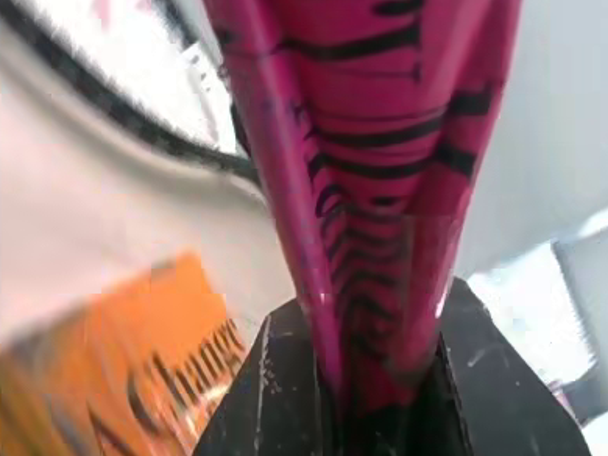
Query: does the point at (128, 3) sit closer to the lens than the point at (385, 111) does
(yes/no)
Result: no
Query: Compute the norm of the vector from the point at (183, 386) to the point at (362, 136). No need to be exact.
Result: 22 cm
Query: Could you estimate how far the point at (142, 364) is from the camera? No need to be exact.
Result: 24 cm
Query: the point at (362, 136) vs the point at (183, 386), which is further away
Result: the point at (183, 386)
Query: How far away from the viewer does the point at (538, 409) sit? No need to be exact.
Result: 6 cm
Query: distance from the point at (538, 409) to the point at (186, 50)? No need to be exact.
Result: 49 cm
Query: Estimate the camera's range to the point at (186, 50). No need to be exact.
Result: 51 cm
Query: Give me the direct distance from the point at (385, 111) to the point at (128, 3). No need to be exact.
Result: 45 cm
